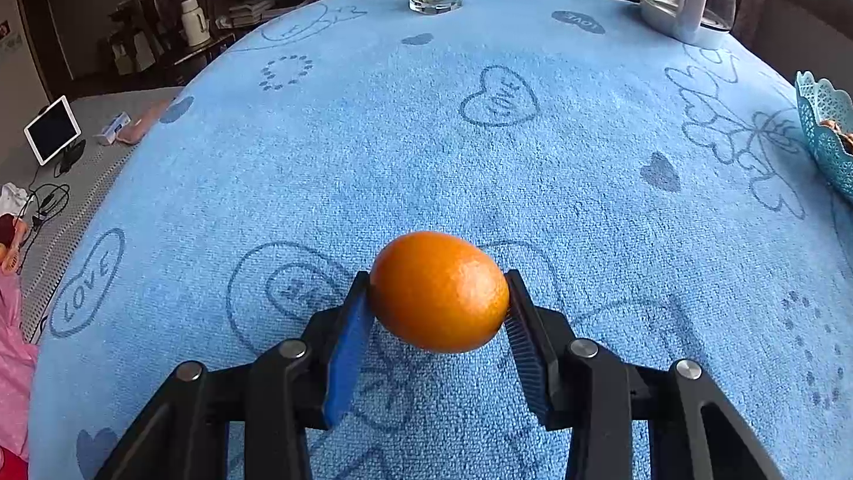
Which way the cloth @ <652, 190> moves to reach the orange @ <440, 293>, left or right in the image: left.
Pushing the orange @ <440, 293> to the cloth @ <652, 190> moves it, in depth from the camera, farther
The orange @ <440, 293> is the target; the vertical direction the cloth @ <652, 190> needs to travel in the image is down.
